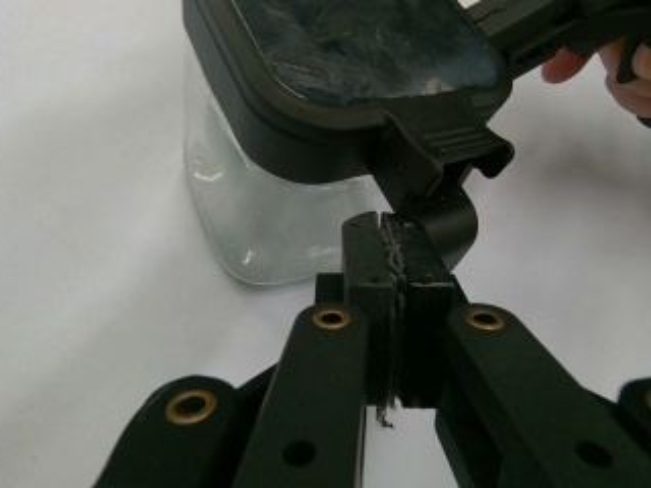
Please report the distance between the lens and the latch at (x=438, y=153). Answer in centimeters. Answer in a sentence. The distance between the lens and the latch at (x=438, y=153) is 10.2 centimetres.
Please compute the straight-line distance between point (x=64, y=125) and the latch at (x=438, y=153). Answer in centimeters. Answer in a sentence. The distance of point (x=64, y=125) from the latch at (x=438, y=153) is about 14.8 centimetres.
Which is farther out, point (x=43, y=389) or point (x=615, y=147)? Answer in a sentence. Between point (x=43, y=389) and point (x=615, y=147), the more distant from the lens is point (x=615, y=147).
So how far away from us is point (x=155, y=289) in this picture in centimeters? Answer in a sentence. The depth of point (x=155, y=289) is 15.0 centimetres.
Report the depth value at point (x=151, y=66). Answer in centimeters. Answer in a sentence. As far as I can tell, point (x=151, y=66) is 19.9 centimetres from the camera.
